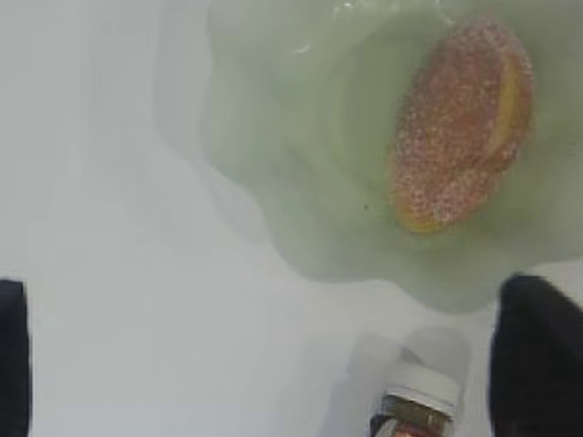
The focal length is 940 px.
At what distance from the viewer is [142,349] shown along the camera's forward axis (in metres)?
0.484

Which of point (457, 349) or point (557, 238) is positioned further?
point (457, 349)

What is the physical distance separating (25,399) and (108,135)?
397 millimetres

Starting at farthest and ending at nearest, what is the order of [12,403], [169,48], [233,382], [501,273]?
[169,48], [233,382], [501,273], [12,403]

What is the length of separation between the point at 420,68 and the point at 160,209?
0.154m

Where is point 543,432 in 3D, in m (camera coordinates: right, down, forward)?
(0.027, 0.022, 0.106)

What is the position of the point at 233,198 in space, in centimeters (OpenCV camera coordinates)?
(-3.1, -1.1, 50.1)

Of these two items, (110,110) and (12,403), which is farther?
(110,110)

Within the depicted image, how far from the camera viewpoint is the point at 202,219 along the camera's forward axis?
49.8 centimetres

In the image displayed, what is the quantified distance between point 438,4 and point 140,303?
0.227 metres

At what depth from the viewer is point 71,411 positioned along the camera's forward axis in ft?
1.567

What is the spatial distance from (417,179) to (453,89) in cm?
4.6

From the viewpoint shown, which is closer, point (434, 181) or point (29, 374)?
point (29, 374)

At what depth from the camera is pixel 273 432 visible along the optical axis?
0.479 meters

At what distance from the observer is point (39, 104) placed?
1.663ft

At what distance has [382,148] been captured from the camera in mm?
503

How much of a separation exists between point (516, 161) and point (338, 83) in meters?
0.102

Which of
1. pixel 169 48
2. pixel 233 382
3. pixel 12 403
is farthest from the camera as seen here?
pixel 169 48

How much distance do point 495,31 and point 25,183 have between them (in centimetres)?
25.7

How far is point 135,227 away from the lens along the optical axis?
0.496m

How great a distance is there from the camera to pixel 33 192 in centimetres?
49.8

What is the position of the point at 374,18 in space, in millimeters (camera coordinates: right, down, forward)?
(47, -111, 517)

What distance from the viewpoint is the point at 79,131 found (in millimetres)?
505
